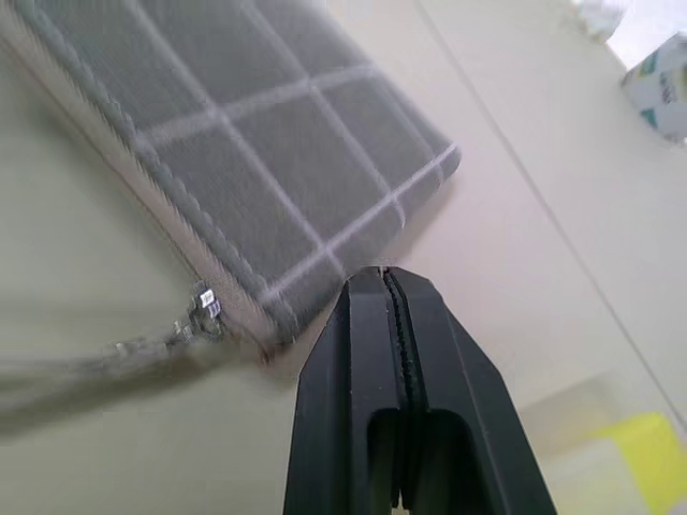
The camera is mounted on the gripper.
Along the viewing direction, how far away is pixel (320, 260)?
Approximately 9.9cm.
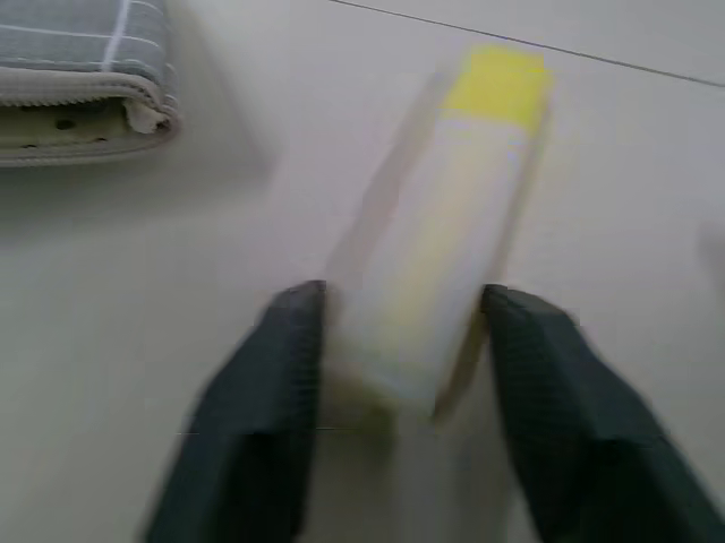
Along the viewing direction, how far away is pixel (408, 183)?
Approximately 11.3cm.
